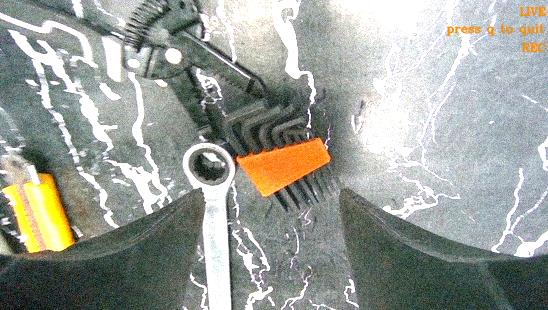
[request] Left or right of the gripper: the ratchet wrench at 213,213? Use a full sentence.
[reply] Relative to the end effector, the ratchet wrench at 213,213 falls on the left.
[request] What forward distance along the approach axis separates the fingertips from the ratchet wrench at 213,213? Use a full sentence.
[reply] Along the gripper's pointing direction, the ratchet wrench at 213,213 lies ahead of the fingertips by 0.9 centimeters.
